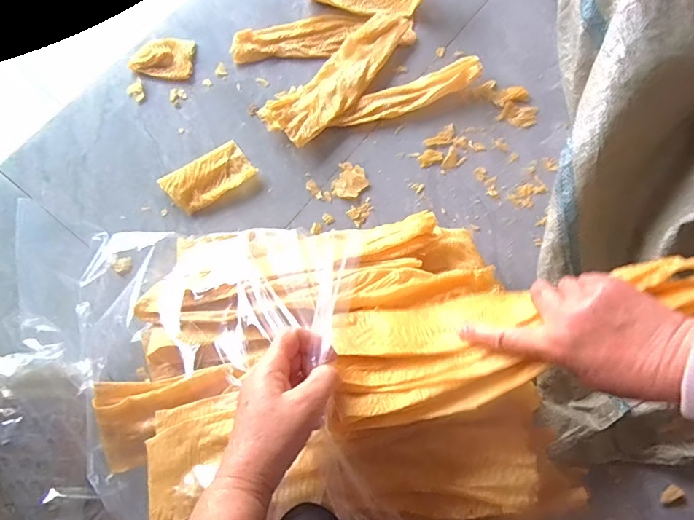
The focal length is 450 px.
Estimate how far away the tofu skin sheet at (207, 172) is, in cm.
65.8
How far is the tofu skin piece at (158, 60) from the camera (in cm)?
72.8
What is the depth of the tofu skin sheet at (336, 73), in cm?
70.7
